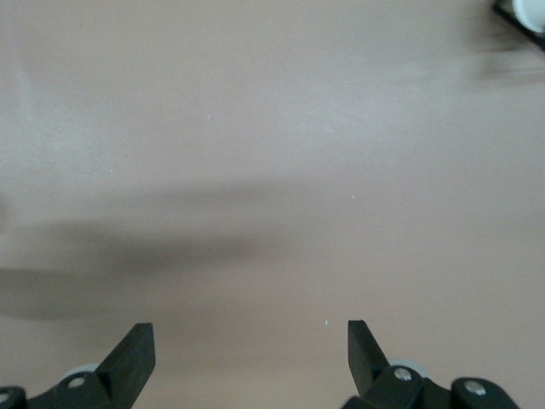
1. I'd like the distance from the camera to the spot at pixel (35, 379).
63.3cm
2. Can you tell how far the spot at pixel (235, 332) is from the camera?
59.4cm
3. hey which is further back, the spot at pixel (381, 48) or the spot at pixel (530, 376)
The spot at pixel (530, 376)
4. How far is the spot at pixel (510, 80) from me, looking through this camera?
49.6cm
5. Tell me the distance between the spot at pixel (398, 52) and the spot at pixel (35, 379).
87.5cm
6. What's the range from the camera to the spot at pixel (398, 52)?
49.6cm
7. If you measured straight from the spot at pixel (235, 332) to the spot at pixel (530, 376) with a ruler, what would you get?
52.9cm
